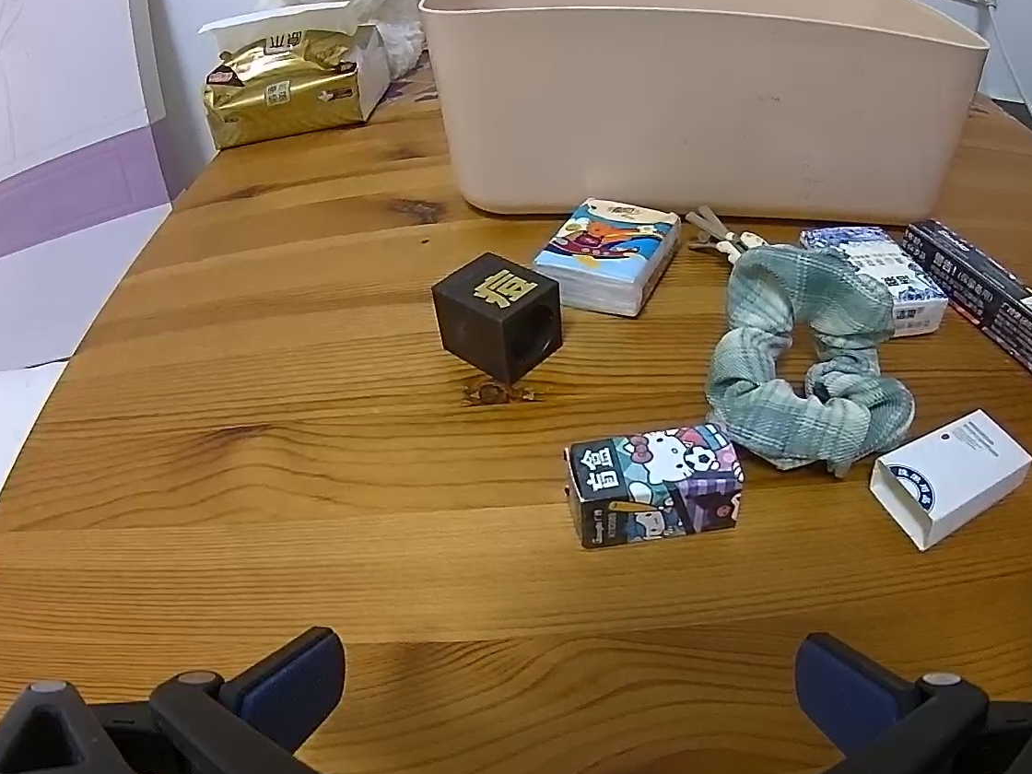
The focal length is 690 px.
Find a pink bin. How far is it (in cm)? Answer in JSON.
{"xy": [675, 84], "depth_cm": 27.3}
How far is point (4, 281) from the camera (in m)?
0.607
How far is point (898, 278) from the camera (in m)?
0.273
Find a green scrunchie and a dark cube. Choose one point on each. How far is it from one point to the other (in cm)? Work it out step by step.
Green scrunchie: pixel (855, 413), depth ≈ 21.3 cm
Dark cube: pixel (497, 309), depth ≈ 24.7 cm
Difference across the image ≈ 12.7 cm
Depth difference = 24.7 - 21.3 = 3.4 cm
Total distance = sqrt(difference across the image^2 + depth difference^2) = sqrt(12.7^2 + 3.4^2) = 13.1 cm
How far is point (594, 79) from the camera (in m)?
0.273
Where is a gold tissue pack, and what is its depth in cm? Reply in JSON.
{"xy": [287, 76], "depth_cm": 43.6}
